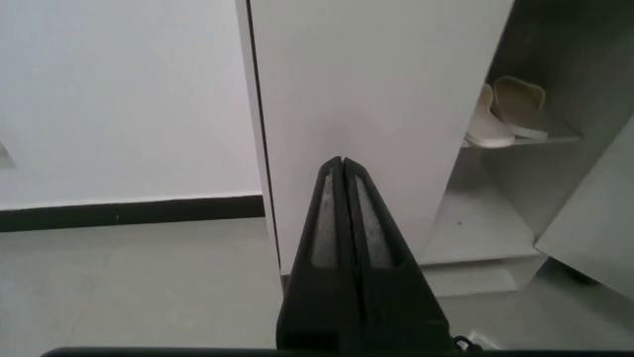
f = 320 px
- how far away is pixel column 51, row 47 from the camera in this shot
(in cm)
= 61.0
- Work out whether the cabinet shelf seen at column 555, row 134 or pixel column 21, row 121 is the more distant one.
= pixel column 21, row 121
- Is it more than 150 cm from the camera to the floor seen at column 129, row 288? (Y/N)
= N
- Give the depth of pixel column 518, row 153 relative to the camera. (in cm)
= 74.5
- farther from camera: pixel column 507, row 248 or pixel column 155, row 271?
= pixel column 155, row 271
- Camera-to-pixel column 488, row 291 range? (in cm)
= 76.6
